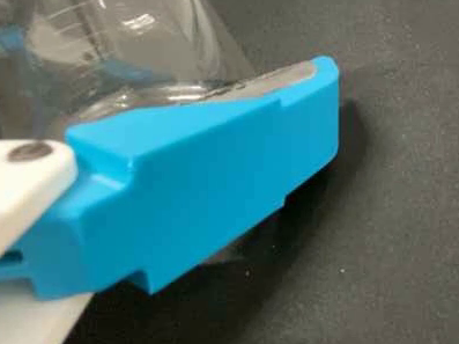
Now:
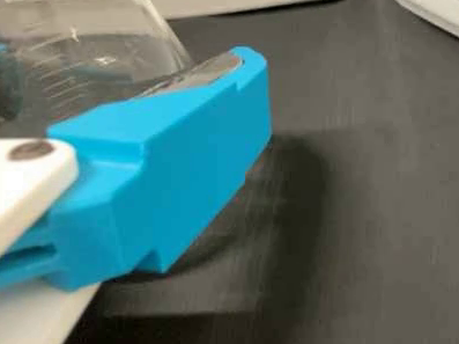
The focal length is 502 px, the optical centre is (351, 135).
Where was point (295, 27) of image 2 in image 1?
out of view
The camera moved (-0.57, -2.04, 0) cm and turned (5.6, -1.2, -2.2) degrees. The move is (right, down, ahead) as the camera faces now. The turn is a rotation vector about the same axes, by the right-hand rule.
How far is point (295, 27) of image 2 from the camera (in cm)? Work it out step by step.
Match in image 1: out of view, so can't triangulate
Depth by eye ≈ 30.5 cm
